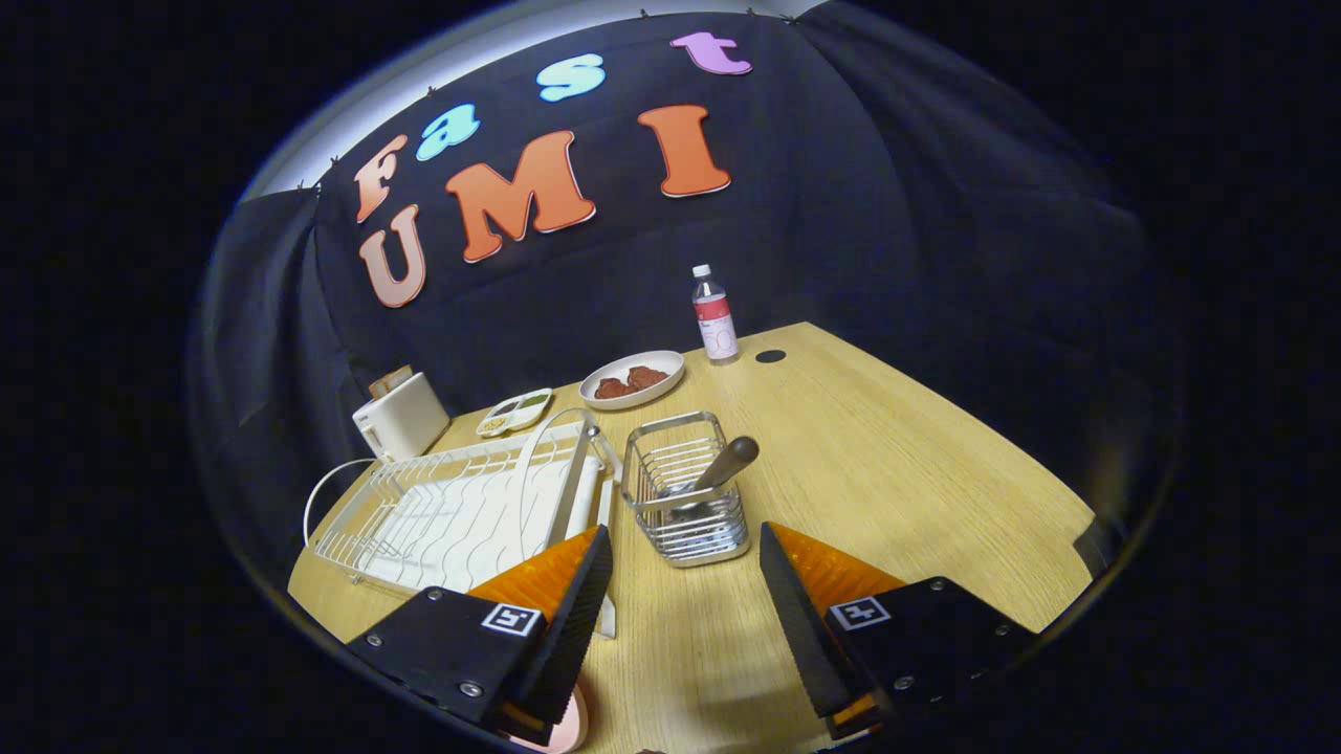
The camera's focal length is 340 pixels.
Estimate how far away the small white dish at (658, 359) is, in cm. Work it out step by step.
True size: about 20.7 cm
Edges: (579, 394), (683, 368)
Apparent size = sqrt((683 - 579)^2 + (394 - 368)^2) = 107 px
Depth = focal length * true size / apparent size = 340 * 20.7 / 107 = 65.8 cm
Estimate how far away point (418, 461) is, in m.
0.387
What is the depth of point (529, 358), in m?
0.822
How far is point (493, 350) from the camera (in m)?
0.811
